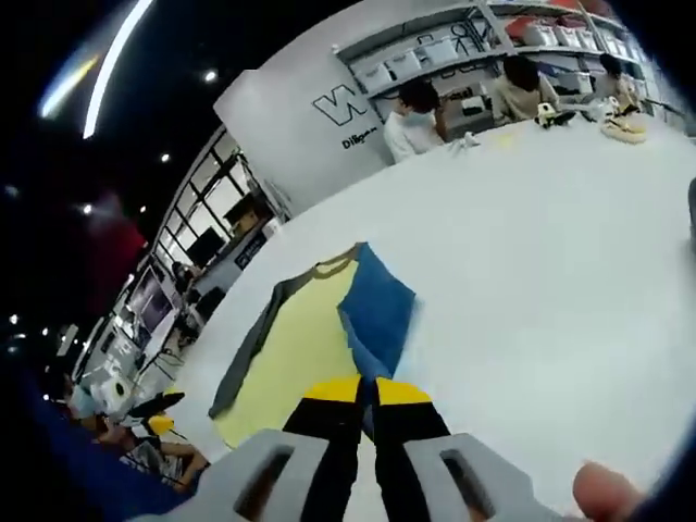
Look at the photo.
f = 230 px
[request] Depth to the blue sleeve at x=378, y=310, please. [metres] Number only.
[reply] 0.32
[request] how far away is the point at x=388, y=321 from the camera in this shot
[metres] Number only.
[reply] 0.30
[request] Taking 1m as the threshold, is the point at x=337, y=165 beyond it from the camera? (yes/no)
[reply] Yes
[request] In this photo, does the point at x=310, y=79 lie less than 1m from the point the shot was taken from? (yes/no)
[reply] No
